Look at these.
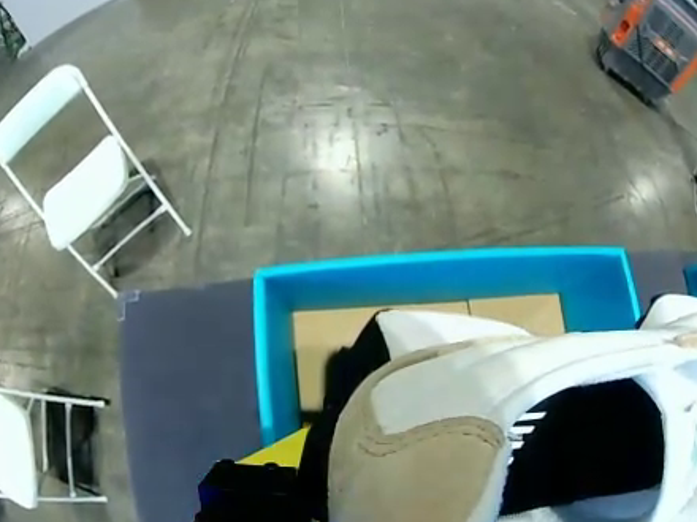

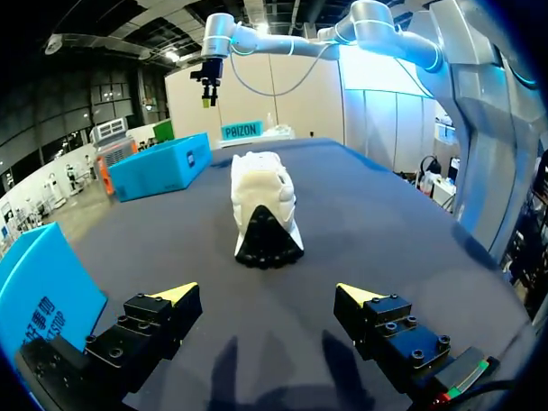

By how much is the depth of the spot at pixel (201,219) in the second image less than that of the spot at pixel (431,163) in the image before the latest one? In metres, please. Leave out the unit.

1.07

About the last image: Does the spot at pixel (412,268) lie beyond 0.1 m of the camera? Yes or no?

Yes

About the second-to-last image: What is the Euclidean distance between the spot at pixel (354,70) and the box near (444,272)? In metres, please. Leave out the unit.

1.77

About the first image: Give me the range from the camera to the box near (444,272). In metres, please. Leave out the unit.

0.29

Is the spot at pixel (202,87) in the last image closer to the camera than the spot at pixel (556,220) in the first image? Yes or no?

No

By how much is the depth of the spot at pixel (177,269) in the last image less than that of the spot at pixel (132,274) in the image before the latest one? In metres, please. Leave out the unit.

0.98

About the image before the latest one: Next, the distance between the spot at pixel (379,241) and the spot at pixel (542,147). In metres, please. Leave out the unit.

1.10

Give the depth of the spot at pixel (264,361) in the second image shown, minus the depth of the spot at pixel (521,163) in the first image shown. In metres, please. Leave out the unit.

-1.34

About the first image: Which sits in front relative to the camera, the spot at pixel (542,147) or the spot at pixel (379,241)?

spot at pixel (379,241)

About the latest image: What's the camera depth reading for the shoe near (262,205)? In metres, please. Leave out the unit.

0.21

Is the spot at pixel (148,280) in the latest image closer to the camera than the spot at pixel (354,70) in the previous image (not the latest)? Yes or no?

Yes

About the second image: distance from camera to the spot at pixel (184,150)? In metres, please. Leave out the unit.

0.55

